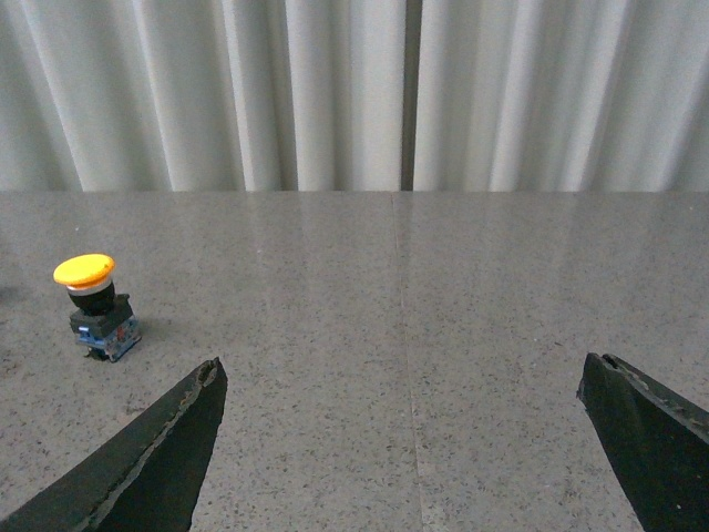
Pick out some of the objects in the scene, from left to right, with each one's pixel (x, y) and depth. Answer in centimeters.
white curtain: [95, 94]; 64.3 cm
yellow and black device: [104, 321]; 32.6 cm

